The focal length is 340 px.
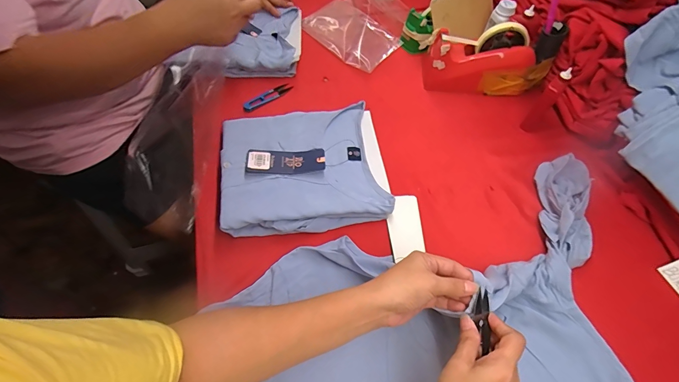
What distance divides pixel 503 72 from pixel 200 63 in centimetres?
53.8

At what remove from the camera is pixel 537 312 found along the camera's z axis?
0.446 m

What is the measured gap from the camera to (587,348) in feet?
1.374

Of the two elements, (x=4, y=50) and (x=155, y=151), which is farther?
(x=155, y=151)

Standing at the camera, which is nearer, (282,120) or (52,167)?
(282,120)

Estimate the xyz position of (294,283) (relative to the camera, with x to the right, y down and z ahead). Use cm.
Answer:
(-6.4, 13.1, 46.8)

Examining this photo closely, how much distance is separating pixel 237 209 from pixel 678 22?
663mm

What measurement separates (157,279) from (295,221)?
41.58 inches

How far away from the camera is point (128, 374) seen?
0.237 meters

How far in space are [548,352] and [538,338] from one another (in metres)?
0.019

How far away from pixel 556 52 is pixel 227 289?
682 millimetres

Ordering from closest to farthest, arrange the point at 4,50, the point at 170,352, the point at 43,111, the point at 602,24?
the point at 170,352 < the point at 4,50 < the point at 602,24 < the point at 43,111

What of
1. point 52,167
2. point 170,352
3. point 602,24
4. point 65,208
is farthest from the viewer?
point 65,208

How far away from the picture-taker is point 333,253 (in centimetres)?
47.4

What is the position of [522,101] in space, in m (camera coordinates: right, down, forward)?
(0.361, -0.176, 0.660)

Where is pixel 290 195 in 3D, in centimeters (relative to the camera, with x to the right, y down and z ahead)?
(-7.2, 0.7, 49.3)

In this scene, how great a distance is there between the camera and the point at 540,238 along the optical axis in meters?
0.507

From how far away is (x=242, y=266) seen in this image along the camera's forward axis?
1.574ft

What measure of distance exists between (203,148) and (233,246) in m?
0.172

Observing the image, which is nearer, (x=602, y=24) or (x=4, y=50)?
(x=4, y=50)

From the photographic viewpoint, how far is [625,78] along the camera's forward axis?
20.41 inches

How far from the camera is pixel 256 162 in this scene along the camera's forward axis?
1.703 feet

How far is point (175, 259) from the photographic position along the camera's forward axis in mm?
1250
